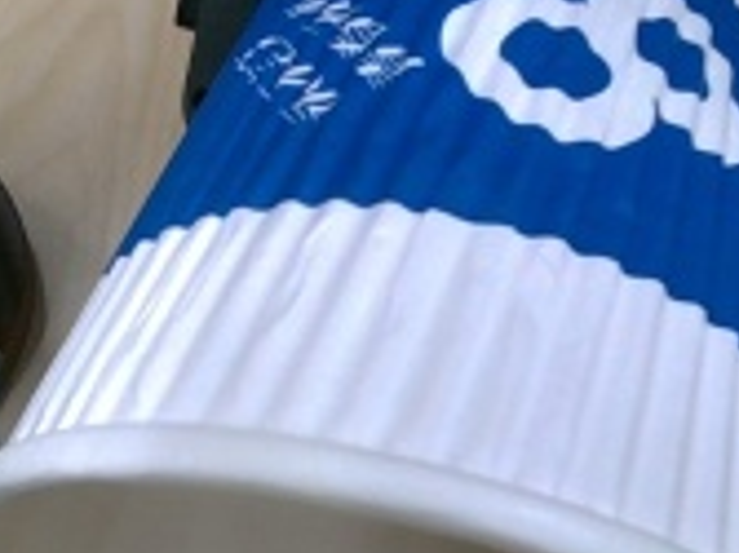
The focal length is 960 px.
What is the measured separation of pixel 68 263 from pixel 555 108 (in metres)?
0.19

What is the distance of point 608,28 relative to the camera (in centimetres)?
7.7

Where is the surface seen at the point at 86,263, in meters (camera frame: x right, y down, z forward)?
(-0.071, -0.003, 0.235)

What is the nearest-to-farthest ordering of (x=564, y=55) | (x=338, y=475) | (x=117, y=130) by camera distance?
(x=338, y=475)
(x=564, y=55)
(x=117, y=130)

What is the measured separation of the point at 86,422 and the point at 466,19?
0.135ft

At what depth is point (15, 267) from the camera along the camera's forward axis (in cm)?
22.1

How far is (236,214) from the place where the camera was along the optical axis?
0.07 meters

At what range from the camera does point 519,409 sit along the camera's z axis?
0.06 metres

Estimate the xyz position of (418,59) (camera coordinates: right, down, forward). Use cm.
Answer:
(0.3, -1.6, 7.2)

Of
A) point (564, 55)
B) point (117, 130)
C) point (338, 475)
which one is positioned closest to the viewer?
point (338, 475)

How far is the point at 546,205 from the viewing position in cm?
6.4

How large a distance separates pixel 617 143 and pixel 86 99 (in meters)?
0.22

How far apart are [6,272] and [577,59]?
17.8 cm

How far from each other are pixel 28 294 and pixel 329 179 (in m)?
0.17

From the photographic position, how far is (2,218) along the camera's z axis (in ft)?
0.74

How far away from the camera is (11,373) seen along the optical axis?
21.2 cm

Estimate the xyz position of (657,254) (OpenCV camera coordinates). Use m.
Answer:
(0.019, -0.001, 0.066)

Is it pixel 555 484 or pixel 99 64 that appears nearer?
pixel 555 484

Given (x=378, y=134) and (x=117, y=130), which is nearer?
(x=378, y=134)

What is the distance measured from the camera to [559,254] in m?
0.06

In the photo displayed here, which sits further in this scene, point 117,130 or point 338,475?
point 117,130

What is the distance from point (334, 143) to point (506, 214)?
0.044 ft

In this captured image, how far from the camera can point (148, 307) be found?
6.4 cm
